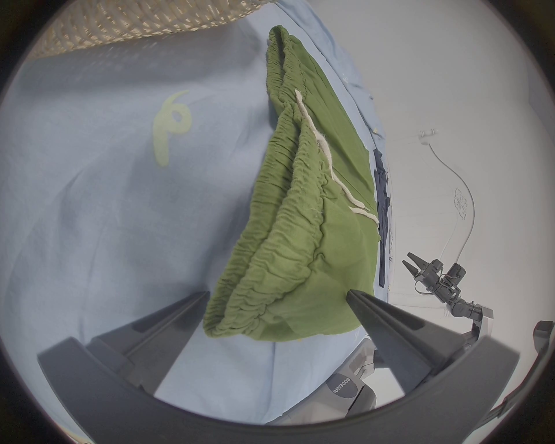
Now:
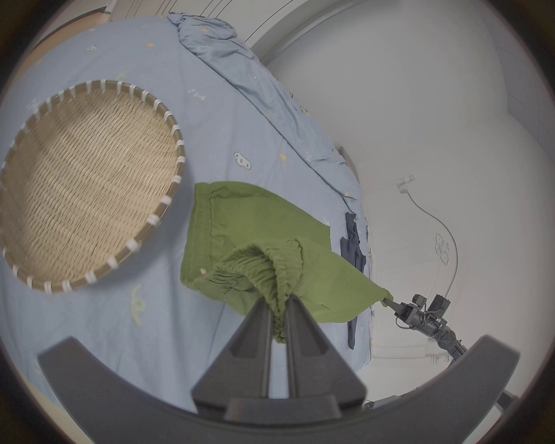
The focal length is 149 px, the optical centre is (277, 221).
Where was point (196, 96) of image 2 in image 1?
out of view
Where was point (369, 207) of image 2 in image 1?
[389, 155]
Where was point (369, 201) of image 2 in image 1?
[389, 148]
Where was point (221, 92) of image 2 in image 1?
out of view
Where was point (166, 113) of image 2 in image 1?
out of view
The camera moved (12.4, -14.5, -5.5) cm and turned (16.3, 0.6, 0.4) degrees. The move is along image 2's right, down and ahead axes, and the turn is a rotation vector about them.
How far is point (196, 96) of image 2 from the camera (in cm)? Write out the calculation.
Match in image 1: out of view, so can't triangulate
Depth by eye: about 28.2 cm
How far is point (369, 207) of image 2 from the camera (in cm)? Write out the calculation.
Match in image 1: (389, 155)
Lens distortion: too large to triangulate
Depth by eye: about 125.6 cm
